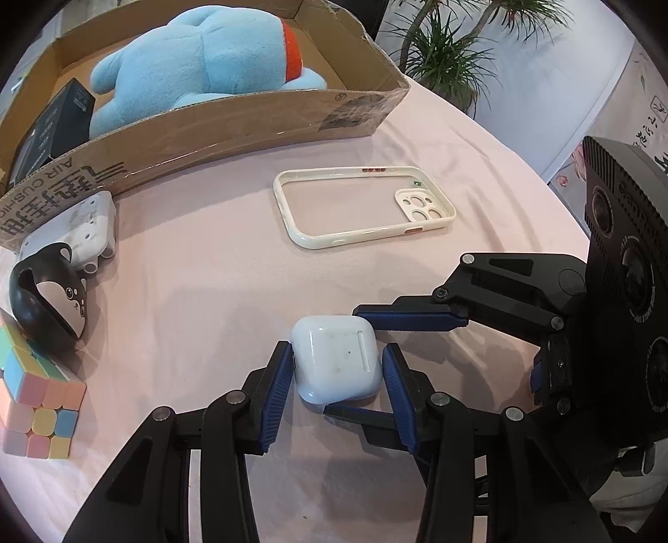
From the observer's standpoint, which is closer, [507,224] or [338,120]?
[338,120]

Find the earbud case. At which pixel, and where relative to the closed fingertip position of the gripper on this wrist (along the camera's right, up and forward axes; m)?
(337, 359), offset (0.001, 0.001, -0.020)

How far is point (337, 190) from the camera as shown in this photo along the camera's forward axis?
0.20m

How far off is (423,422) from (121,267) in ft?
0.60

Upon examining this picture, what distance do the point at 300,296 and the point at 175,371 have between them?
0.271ft

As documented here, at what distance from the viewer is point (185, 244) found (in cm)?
14.5

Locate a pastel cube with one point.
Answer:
(37, 402)

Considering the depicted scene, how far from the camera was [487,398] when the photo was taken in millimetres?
139

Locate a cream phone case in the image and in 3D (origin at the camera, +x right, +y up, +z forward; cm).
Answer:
[364,206], at (2.3, 6.1, 19.8)

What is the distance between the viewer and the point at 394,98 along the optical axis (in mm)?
197

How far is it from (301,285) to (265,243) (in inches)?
1.47

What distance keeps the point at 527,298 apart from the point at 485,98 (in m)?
1.74

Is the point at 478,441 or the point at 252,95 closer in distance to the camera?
the point at 478,441

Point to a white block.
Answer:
(80, 229)

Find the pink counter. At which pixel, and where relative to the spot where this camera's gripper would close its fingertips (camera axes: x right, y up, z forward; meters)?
(216,267), offset (-0.071, 0.043, 0.013)

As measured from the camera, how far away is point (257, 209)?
172 millimetres

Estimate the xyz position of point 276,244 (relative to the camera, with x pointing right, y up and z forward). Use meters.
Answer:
(-0.038, 0.025, 0.162)

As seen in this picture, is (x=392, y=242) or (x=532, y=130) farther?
(x=532, y=130)

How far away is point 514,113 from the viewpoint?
103.5 cm

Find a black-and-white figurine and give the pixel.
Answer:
[49, 297]

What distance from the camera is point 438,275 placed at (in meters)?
0.18

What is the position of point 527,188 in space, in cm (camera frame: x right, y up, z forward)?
(34.8, 17.0, 34.7)

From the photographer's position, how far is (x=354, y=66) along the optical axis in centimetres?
24.4
